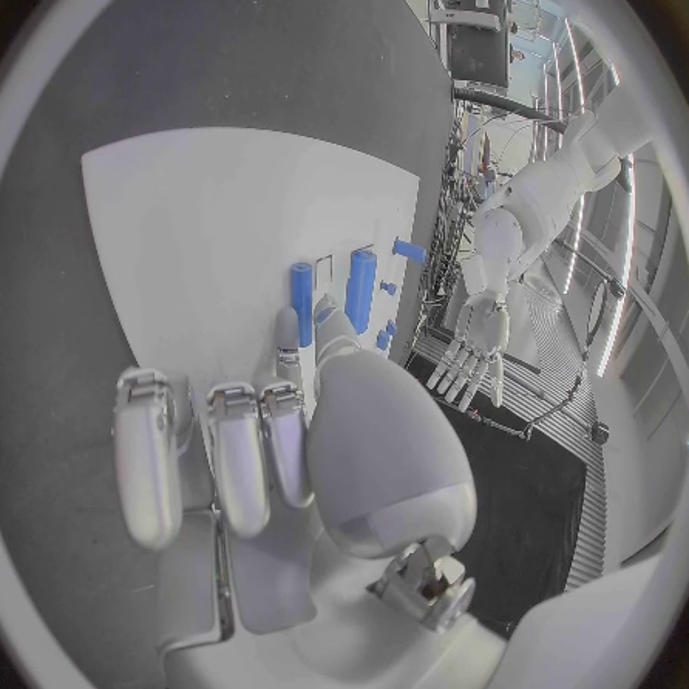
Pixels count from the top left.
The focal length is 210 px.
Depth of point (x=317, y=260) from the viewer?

15.6 centimeters

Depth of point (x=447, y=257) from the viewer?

66.2 centimeters

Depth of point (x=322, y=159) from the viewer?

12.7 centimeters

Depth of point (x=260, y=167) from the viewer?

9.2 centimeters

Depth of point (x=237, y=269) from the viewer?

10.2 centimeters

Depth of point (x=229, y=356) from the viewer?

11.3 centimeters

